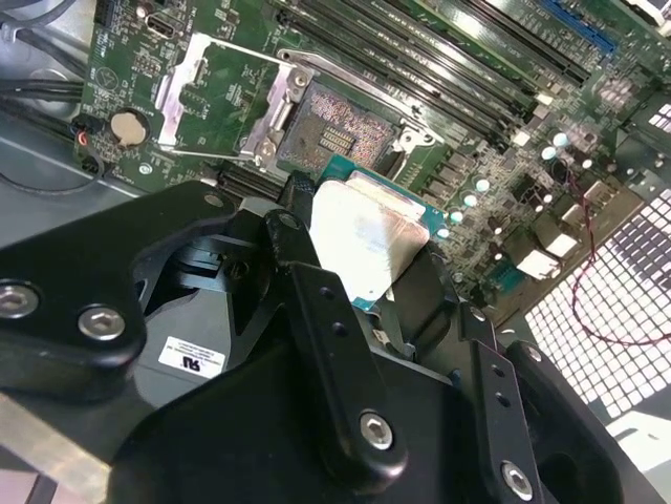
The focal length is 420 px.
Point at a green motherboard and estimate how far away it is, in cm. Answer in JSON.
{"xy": [483, 104], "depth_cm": 23.4}
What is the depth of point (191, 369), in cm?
20.0
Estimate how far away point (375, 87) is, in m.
0.231
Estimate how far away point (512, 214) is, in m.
0.277
